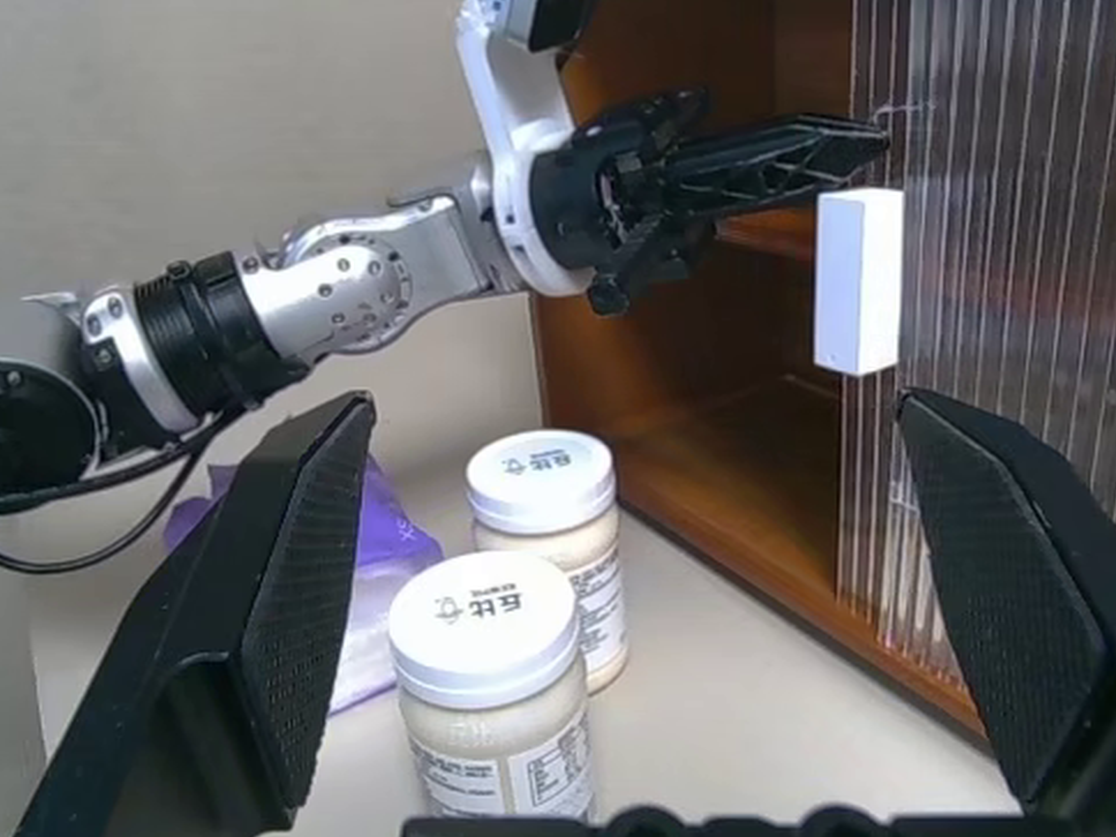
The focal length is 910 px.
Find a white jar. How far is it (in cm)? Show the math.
Pixel: (485, 626)
Edge pixels: (399, 700), (585, 681)
Apparent size = √((585 − 399)² + (700 − 681)²) = 187 px
Real size ≈ 5.6 cm
Distance from the camera = focal length × real size / apparent size = 910 × 5.6 / 187 = 27.3 cm
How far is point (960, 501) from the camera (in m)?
0.093
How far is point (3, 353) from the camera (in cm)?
29.2
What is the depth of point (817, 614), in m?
0.373
